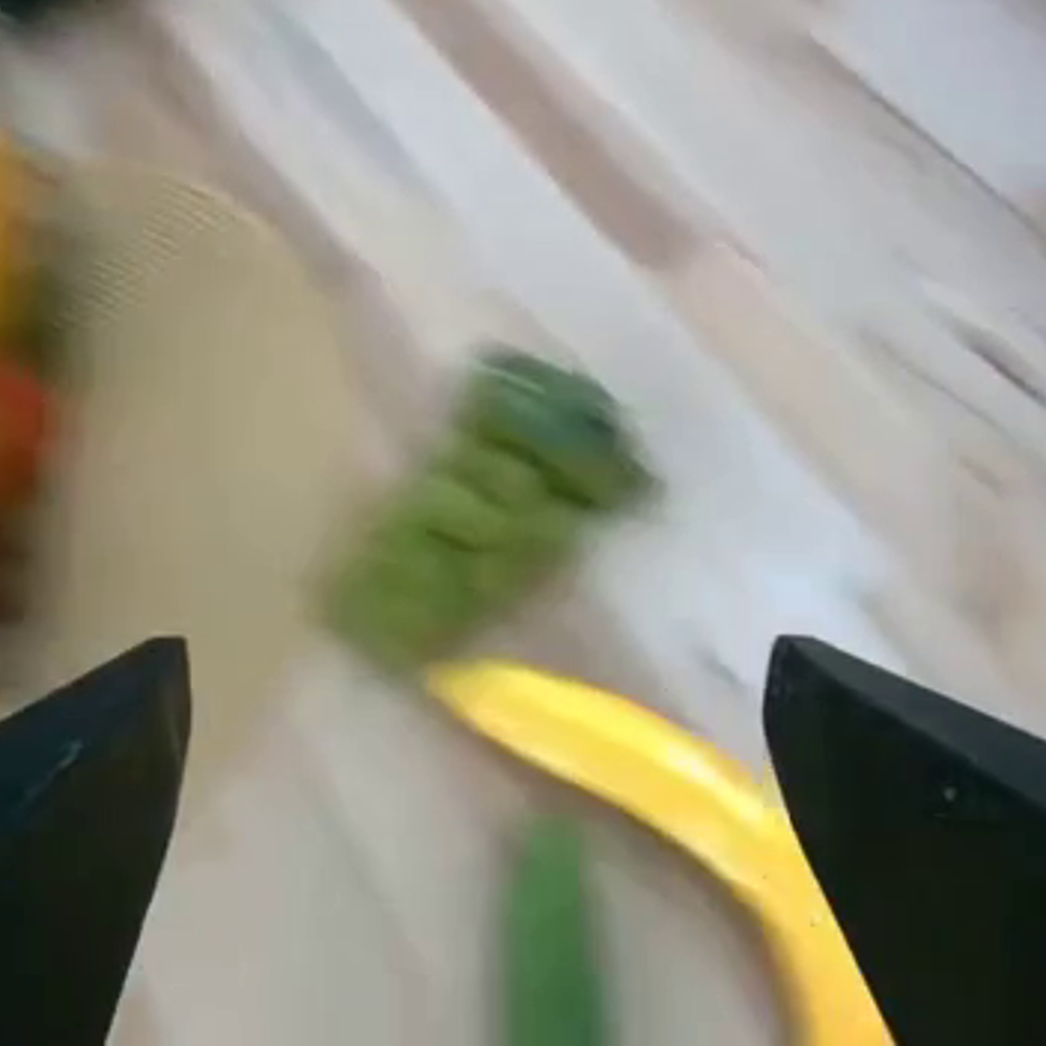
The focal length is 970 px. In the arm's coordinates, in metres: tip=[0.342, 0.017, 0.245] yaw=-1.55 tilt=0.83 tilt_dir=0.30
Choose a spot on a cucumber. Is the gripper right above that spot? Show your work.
Cucumber: pixel (549, 958)
Spot straight below the gripper: (637, 864)
Gap right in the picture ≈ -0.028 m
Gap up in the picture ≈ -0.029 m
Picture right, in the arm's axes = (cos(yaw), sin(yaw)) = (cos(-1.55), sin(-1.55)) = (0.021, -1.000)
Picture up, in the arm's axes = (-sin(yaw), cos(yaw)) = (1.000, 0.021)
Move = gap right * picture right + gap up * picture up = -0.028 * (0.021, -1.000) + (-0.029) * (1.000, 0.021) = (-0.030, 0.027) m
New position = tip + move = (0.342, 0.017) + (-0.030, 0.027) = (0.312, 0.044) m
Length of the move = sqrt((-0.030)^2 + 0.027^2) = 0.040 m
Lined up (within 0.02 m)? 0.040 >= 0.02, so no
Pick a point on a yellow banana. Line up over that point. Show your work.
Yellow banana: pixel (564, 722)
Spot straight below the gripper: (637, 864)
Gap right in the picture ≈ -0.017 m
Gap up in the picture ≈ 0.043 m
Picture right, in the arm's axes = (cos(yaw), sin(yaw)) = (cos(-1.55), sin(-1.55)) = (0.021, -1.000)
Picture up, in the arm's axes = (-sin(yaw), cos(yaw)) = (1.000, 0.021)
Move = gap right * picture right + gap up * picture up = -0.017 * (0.021, -1.000) + 0.043 * (1.000, 0.021) = (0.043, 0.018) m
New position = tip + move = (0.342, 0.017) + (0.043, 0.018) = (0.385, 0.035) m
Length of the move = sqrt(0.043^2 + 0.018^2) = 0.047 m
Lined up before moving (within 0.02 m)? 0.047 >= 0.02, so no
